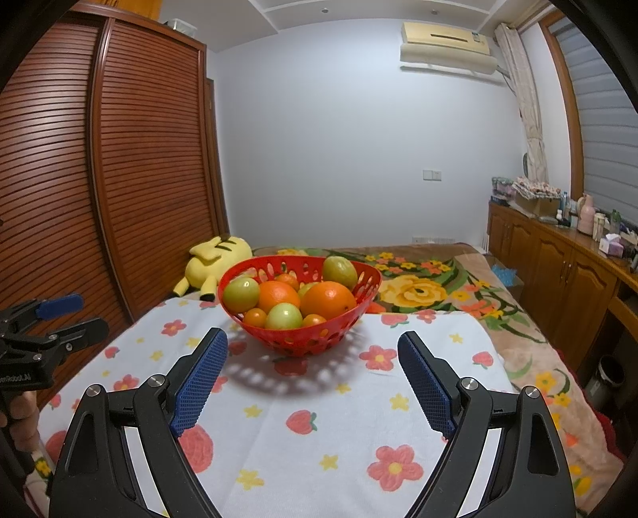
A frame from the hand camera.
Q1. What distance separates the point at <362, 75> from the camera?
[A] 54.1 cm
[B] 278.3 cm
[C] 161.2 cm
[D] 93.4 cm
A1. [C]

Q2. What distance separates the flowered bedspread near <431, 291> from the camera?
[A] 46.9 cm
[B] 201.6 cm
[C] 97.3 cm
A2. [C]

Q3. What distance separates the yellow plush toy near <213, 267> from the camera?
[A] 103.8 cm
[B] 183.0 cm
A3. [A]

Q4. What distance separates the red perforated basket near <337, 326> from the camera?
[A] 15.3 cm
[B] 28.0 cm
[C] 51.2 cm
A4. [B]

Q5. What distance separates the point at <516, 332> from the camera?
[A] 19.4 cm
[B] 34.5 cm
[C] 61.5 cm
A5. [C]

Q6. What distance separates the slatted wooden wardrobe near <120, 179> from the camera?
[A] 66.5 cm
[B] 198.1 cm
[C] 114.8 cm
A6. [A]

